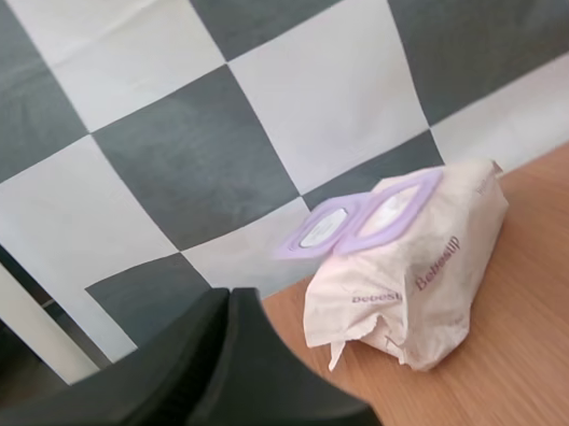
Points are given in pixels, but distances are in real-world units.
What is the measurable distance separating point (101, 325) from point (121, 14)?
34.6cm

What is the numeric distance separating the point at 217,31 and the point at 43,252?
30.1 cm

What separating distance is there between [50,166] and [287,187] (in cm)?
24.0

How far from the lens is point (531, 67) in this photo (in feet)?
1.390

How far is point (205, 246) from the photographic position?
18.11 inches

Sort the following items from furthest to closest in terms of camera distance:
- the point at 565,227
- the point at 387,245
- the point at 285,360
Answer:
1. the point at 565,227
2. the point at 387,245
3. the point at 285,360

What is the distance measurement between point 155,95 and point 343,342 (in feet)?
0.931

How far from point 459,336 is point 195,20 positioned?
33.9cm

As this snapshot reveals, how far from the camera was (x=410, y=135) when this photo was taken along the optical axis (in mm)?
439

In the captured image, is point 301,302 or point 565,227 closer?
point 565,227

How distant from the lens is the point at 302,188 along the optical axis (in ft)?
1.457

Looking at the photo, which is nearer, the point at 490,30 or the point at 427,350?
the point at 427,350

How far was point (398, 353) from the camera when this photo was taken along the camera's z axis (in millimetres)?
291

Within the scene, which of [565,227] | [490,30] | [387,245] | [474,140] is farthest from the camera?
[474,140]

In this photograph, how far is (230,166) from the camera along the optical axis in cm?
43.4

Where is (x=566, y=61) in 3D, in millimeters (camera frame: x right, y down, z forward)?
(284, -153, 424)

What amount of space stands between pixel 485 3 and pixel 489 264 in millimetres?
243

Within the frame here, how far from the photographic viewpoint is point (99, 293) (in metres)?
0.485

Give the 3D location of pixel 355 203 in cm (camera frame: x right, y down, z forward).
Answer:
(6.4, -0.8, 38.4)

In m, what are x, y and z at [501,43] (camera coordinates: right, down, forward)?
(0.212, -0.165, 0.411)

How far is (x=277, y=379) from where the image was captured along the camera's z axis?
73mm

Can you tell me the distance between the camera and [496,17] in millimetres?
399

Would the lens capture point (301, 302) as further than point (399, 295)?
Yes
